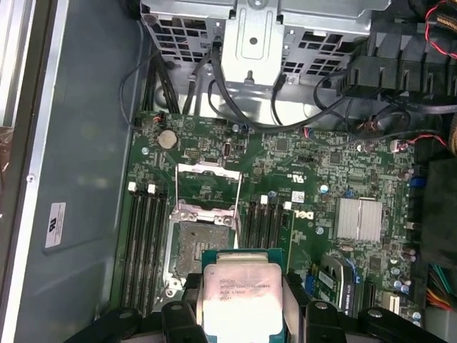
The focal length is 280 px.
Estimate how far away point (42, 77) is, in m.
0.160
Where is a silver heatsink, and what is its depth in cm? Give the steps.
Pixel: (359, 217)
Endpoints: (336, 217), (381, 221)
Apparent size = √((381 - 336)² + (221 - 217)²) = 45 px
Real size ≈ 4.7 cm
Depth = focal length × real size / apparent size = 280 × 4.7 / 45 = 29.2 cm
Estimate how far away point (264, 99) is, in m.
0.323
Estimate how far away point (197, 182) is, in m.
0.304
